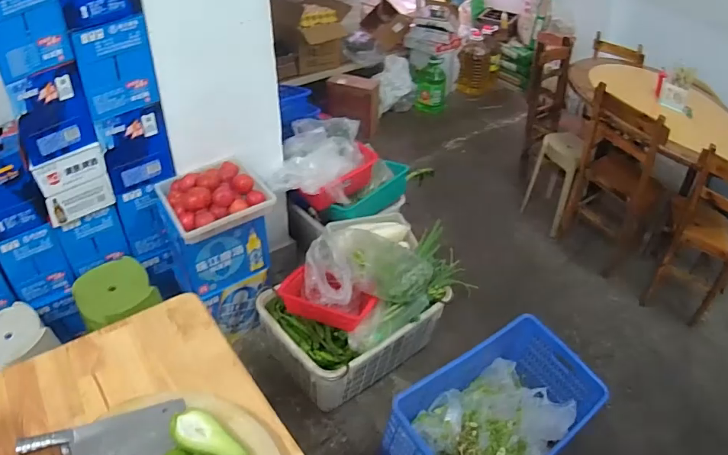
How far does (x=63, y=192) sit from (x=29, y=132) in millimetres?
204

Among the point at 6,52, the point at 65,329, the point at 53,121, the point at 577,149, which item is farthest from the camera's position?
the point at 577,149

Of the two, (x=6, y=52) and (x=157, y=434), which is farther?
(x=6, y=52)

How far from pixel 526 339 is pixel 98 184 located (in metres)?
1.417

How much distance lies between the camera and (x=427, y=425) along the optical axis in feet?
4.331

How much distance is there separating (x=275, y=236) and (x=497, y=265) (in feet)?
3.823

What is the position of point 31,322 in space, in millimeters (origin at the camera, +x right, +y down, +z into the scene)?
(-875, 269, 1009)

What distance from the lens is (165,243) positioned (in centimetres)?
143.2

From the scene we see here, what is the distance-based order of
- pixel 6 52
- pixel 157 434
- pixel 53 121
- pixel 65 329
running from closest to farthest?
pixel 157 434 → pixel 6 52 → pixel 53 121 → pixel 65 329

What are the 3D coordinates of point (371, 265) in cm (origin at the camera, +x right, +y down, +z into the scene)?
(2.3, 11.2, 140.2)

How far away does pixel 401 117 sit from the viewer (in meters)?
2.893

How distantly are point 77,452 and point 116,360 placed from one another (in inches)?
8.69

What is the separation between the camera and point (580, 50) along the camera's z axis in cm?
263.6

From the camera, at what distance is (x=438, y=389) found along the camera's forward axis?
1.355 m

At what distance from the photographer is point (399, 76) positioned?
9.440 feet

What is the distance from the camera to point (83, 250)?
121.7 cm

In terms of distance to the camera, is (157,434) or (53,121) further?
(53,121)

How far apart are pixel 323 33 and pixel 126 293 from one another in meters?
1.886

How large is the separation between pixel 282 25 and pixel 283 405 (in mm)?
1979

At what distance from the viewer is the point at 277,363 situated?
1.578 meters

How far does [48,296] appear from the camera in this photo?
46.19 inches

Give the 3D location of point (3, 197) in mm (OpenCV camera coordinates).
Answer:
(-934, -77, 964)
